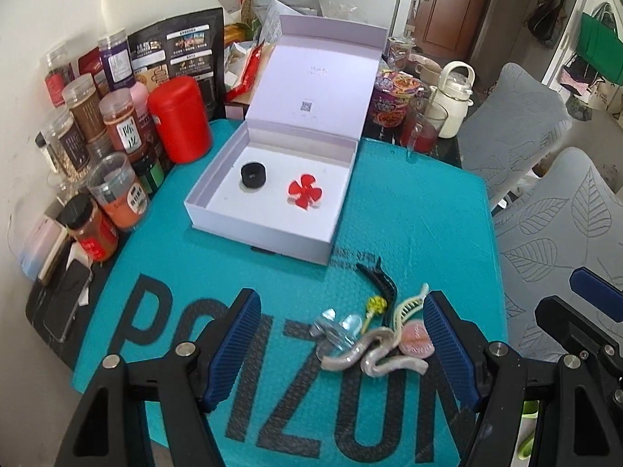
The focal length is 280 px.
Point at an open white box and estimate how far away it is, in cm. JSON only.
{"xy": [259, 226], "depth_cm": 35.2}
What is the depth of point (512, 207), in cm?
54.2
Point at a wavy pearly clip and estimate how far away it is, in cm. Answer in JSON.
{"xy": [372, 354], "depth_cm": 28.9}
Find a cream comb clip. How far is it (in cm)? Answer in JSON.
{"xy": [408, 307], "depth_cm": 34.7}
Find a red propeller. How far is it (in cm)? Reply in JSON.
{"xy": [304, 192], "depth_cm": 43.6}
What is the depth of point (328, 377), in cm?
29.6
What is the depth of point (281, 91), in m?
0.48
